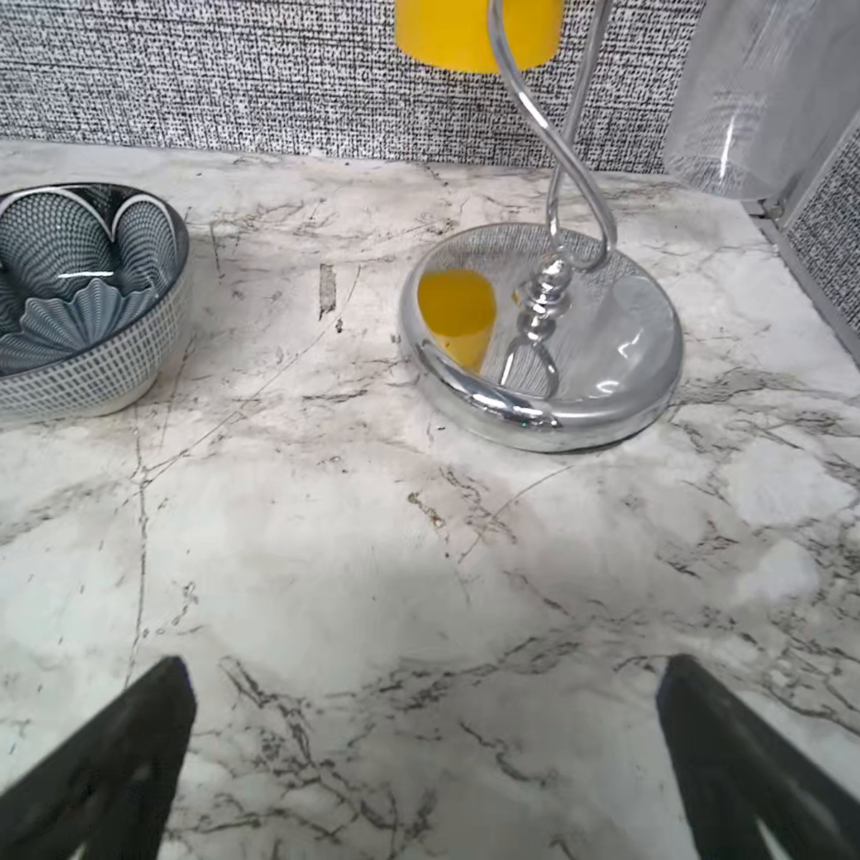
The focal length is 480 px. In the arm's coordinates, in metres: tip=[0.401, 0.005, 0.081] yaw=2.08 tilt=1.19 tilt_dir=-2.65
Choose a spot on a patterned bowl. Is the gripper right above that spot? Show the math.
Patterned bowl: at (16, 297)
Where the gripper would land: (418, 755)
Error right in the image: about -0.192 m
Error up in the image: about 0.157 m
Image right, in the arm's axes = (cos(yaw), sin(yaw)) = (cos(2.08), sin(2.08)) = (-0.487, 0.873)
Image up, in the arm's axes = (-sin(yaw), cos(yaw)) = (-0.873, -0.487)
Move = error right * image right + error up * image up = -0.192 * (-0.487, 0.873) + 0.157 * (-0.873, -0.487) = (-0.044, -0.244) m
Goal = tip + move = (0.401, 0.005) + (-0.044, -0.244) = (0.357, -0.239) m
Length of the move = sqrt((-0.044)^2 + (-0.244)^2) = 0.248 m
Lined up (within 0.02 m)? 0.248 >= 0.02, so no
